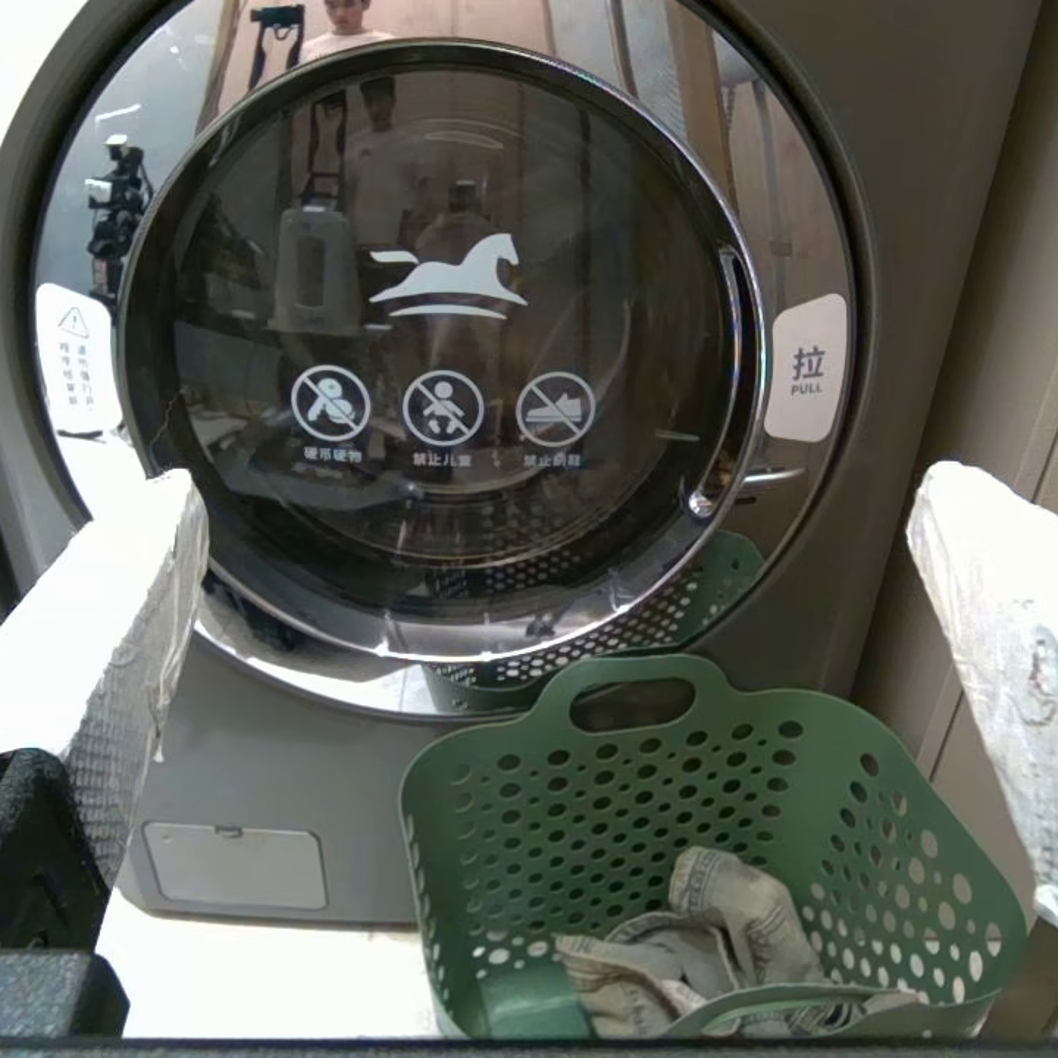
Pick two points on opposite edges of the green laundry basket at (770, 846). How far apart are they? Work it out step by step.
Real size ~ 41.0 cm
Edge pixels: (409, 848), (978, 845)
Apparent size = sqrt((978 - 409)**2 + (848 - 845)**2) = 569 px
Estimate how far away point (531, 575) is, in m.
0.708
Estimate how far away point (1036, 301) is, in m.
0.613
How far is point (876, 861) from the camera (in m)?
0.770
